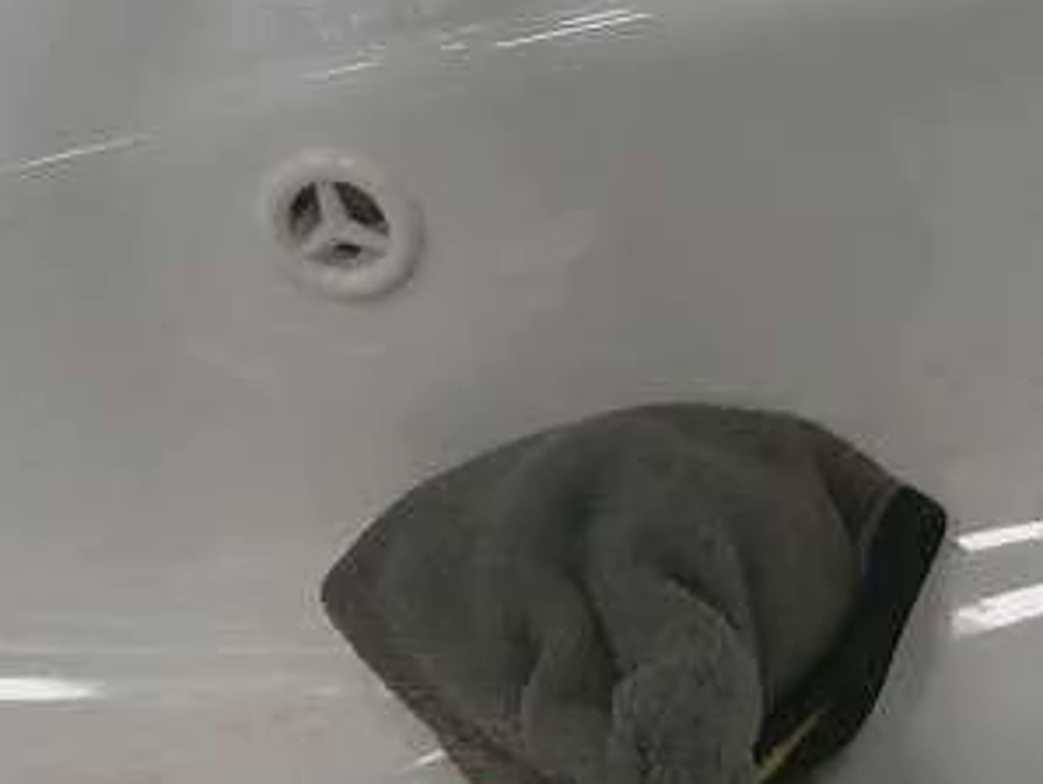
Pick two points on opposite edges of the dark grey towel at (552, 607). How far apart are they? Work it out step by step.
Real size: about 7.9 cm
Edge pixels: (358, 539), (791, 691)
Size in the image = sqrt((791 - 358)^2 + (691 - 539)^2) = 459 px
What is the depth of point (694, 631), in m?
0.20
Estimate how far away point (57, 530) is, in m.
0.29
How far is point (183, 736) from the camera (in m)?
0.29
